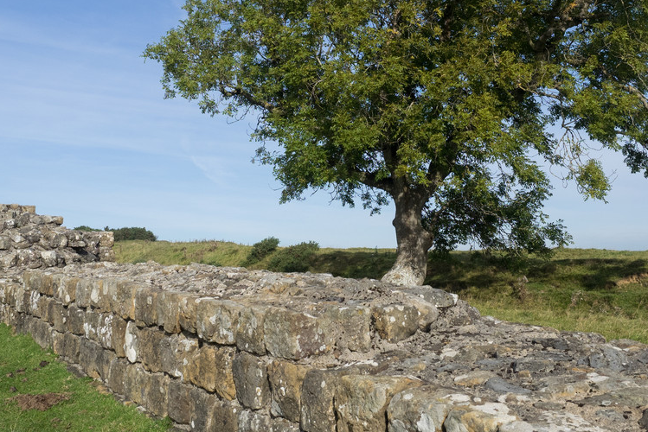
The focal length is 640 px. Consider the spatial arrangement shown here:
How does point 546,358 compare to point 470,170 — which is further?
point 470,170

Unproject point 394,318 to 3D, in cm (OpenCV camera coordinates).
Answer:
(70, 101, 632)

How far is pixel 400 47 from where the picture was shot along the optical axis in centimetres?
1811

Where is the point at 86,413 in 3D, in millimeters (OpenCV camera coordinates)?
(-3074, 2547, 8400)

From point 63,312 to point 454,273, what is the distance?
1548 centimetres

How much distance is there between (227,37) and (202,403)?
56.2 feet

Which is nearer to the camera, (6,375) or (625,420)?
(625,420)

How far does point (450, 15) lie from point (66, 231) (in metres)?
13.4

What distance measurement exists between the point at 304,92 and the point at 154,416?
43.3 ft

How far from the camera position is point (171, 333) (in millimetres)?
7805

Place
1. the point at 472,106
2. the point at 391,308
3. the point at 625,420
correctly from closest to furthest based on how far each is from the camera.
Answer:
the point at 625,420 < the point at 391,308 < the point at 472,106

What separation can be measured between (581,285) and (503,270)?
384cm

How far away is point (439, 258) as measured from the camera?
25.4 meters

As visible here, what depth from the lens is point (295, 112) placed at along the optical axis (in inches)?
760

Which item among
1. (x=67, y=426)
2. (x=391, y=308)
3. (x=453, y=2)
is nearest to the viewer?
(x=391, y=308)

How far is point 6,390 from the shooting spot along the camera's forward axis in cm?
936

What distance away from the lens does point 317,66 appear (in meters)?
18.5

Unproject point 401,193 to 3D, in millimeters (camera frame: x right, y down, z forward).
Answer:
(2466, -736, 20073)

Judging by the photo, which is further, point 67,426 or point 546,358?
point 67,426

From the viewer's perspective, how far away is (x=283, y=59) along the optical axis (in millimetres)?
20670

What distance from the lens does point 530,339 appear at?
609 cm

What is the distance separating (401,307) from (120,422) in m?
3.96

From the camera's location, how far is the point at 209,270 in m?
9.49
